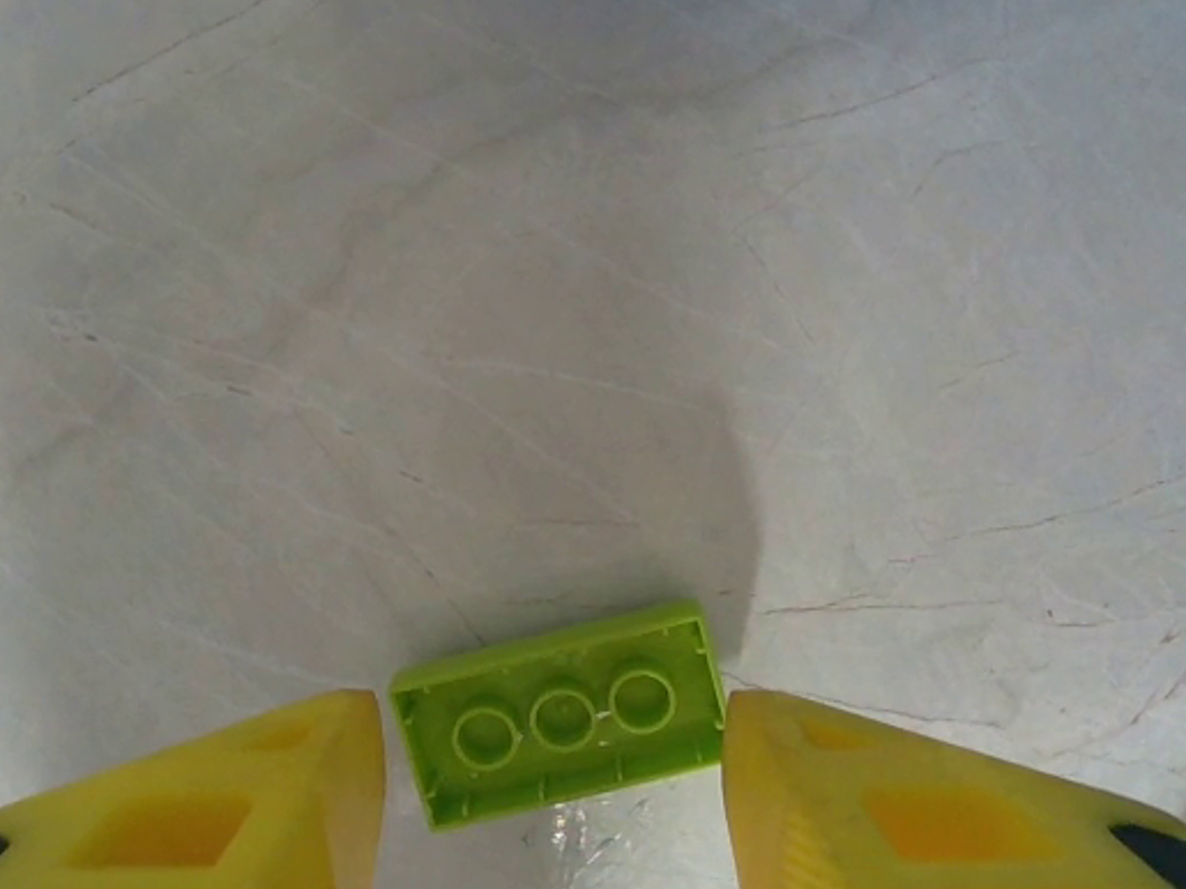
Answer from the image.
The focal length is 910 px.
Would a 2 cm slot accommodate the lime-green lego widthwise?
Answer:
nope
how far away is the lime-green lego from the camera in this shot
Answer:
18.1 cm
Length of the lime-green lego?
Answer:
6.3 cm
